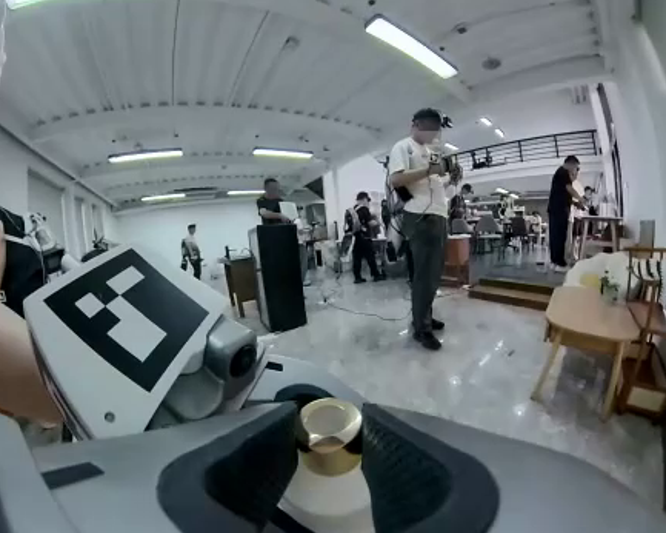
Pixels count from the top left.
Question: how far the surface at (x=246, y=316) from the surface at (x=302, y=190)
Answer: About 3.57 m

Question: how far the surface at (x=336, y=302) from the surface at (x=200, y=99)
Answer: About 3.30 m

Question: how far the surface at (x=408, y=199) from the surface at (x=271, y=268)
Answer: About 1.37 m

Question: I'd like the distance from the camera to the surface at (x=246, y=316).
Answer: About 2.86 m

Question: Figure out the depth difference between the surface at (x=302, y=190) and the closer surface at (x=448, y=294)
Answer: About 2.47 m

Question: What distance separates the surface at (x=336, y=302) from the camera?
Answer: About 3.16 m

